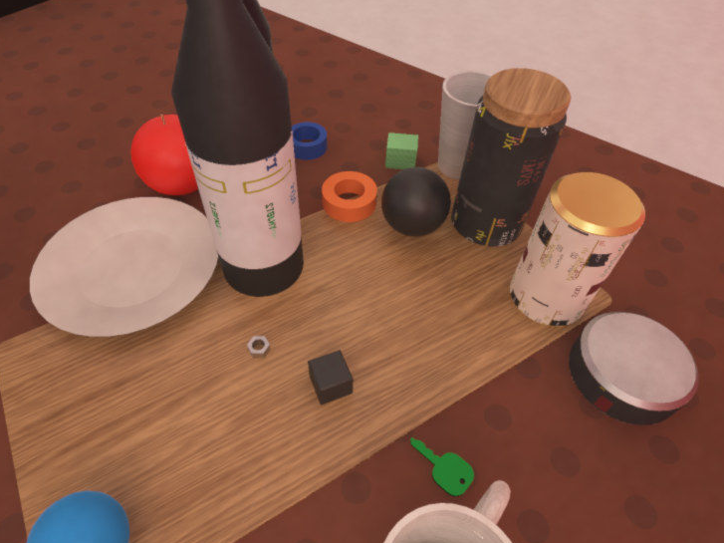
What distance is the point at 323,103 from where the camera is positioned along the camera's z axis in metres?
0.65

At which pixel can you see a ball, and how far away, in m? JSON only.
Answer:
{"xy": [80, 531], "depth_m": 0.278}

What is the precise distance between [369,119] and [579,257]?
35.2cm

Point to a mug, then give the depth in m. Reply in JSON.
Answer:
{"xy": [453, 533], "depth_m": 0.271}

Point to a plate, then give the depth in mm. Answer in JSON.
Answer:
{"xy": [123, 266], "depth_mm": 459}

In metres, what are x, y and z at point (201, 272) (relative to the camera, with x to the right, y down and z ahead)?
(-0.145, 0.001, 0.446)

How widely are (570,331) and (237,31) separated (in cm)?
35.2

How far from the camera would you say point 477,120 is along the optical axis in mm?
412

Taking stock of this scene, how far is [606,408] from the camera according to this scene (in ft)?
1.26

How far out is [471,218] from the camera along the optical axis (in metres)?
0.47

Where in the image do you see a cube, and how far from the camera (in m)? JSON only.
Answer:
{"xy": [331, 377], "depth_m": 0.372}

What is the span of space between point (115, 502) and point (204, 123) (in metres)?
0.24

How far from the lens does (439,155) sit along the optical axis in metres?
0.55

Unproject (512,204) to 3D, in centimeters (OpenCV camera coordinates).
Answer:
(13.3, -5.9, 44.4)

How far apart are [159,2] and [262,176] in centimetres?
67.0

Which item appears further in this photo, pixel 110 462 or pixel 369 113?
pixel 369 113

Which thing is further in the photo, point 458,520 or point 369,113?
point 369,113

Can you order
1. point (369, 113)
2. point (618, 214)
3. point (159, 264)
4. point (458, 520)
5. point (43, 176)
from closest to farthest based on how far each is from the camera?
point (458, 520), point (618, 214), point (159, 264), point (43, 176), point (369, 113)

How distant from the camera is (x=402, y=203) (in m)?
0.45

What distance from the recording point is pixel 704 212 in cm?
53.9

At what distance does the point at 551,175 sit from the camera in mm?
570
